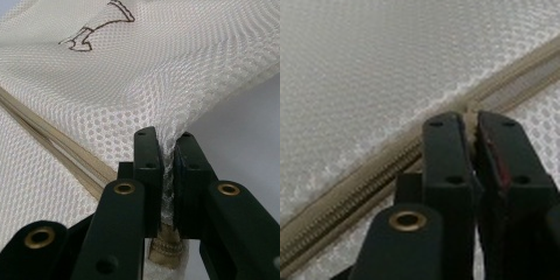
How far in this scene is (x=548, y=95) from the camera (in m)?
0.166

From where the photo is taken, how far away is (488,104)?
16.5 centimetres

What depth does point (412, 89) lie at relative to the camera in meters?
0.174

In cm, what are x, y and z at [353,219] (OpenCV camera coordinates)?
(-1.9, 2.2, 12.6)

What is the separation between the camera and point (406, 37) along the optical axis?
20.8cm

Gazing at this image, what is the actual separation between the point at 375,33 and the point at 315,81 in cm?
4.1

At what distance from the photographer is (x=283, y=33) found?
21.9 cm

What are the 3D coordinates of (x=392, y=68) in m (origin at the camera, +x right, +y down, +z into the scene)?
(-0.012, -0.031, 0.192)

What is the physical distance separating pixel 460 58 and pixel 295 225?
9.8 centimetres

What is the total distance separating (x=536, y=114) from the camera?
0.161m

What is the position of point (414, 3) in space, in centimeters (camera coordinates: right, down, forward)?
(-0.3, -7.2, 23.1)

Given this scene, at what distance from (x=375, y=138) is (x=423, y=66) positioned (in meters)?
0.052

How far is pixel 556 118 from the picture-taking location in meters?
0.162

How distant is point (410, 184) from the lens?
3.64 inches

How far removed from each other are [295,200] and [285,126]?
63mm

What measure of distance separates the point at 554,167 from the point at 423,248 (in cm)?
9.8

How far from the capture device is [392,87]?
0.590 feet

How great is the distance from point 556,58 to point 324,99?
0.318 feet
